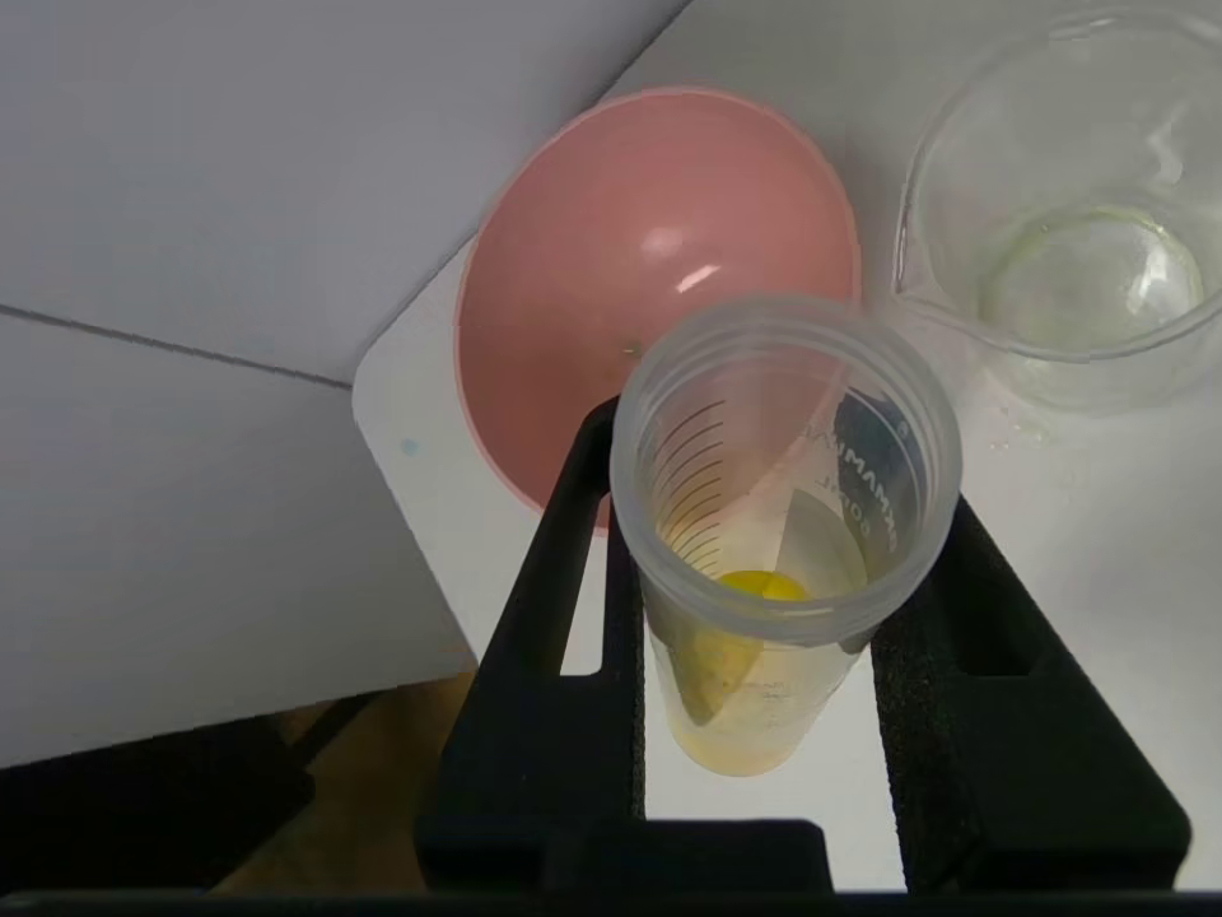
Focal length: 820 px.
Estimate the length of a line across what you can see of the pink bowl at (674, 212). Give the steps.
True size ~ 14.7 cm
Edge pixels: (458, 375), (816, 149)
Size in pixels = sqrt((816 - 458)**2 + (375 - 149)**2) = 423 px
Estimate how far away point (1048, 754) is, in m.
0.069
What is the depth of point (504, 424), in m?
0.303
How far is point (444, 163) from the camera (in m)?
0.357
